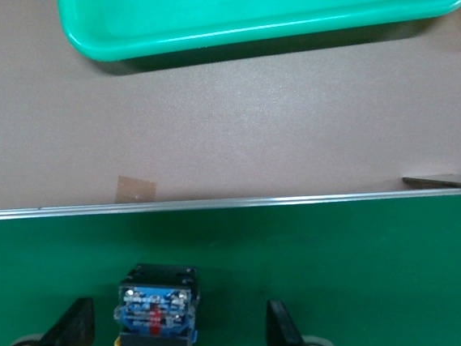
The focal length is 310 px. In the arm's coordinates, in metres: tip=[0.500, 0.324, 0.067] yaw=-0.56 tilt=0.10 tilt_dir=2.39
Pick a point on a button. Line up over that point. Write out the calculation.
Button: pixel (155, 315)
Where the gripper would land: (183, 310)
Error right in the picture ≈ -0.009 m
Error up in the picture ≈ 0.009 m
Picture right, in the arm's axes = (cos(yaw), sin(yaw)) = (cos(-0.56), sin(-0.56)) = (0.847, -0.531)
Picture up, in the arm's axes = (-sin(yaw), cos(yaw)) = (0.531, 0.847)
Move = error right × picture right + error up × picture up = -0.009 × (0.847, -0.531) + 0.009 × (0.531, 0.847) = (-0.003, 0.012) m
New position = tip + move = (0.500, 0.324) + (-0.003, 0.012) = (0.497, 0.336) m
Length of the move = √((-0.003)² + 0.012²) = 0.012 m
Already lined up (within 0.02 m)? 0.012 < 0.02, so yes
